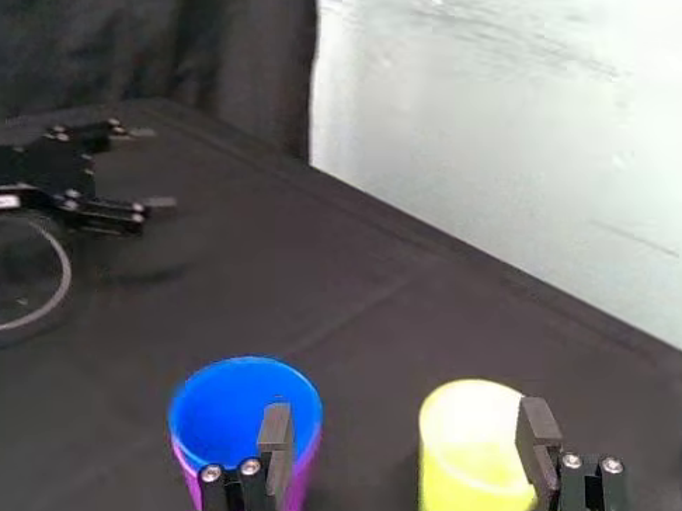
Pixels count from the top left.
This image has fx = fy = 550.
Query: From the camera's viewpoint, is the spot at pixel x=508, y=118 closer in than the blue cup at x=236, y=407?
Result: no
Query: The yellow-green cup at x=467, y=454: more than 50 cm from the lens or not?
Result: no
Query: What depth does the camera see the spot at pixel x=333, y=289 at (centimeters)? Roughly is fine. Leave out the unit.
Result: 48
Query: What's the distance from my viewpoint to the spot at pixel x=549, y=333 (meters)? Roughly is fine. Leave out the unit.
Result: 0.44
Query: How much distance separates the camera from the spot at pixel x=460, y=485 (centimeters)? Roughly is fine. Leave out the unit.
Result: 23
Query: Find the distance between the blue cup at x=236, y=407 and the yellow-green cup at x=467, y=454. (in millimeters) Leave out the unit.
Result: 124
